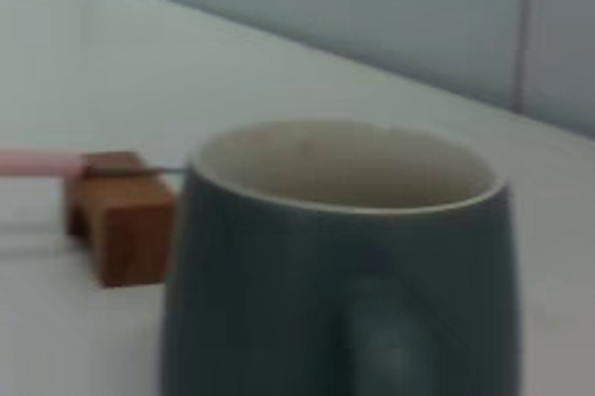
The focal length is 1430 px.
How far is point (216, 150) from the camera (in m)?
0.383
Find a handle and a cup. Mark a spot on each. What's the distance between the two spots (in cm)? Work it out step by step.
Handle: pixel (387, 342), depth ≈ 30.9 cm
Cup: pixel (340, 366), depth ≈ 32.6 cm
Offset across the image ≈ 1.2 cm
Depth offset = 32.6 - 30.9 = 1.7 cm
Distance = √(offset across the image² + depth offset²) = √(1.2² + 1.7²) = 2.1 cm
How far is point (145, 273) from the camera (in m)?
0.504
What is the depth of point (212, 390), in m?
0.348
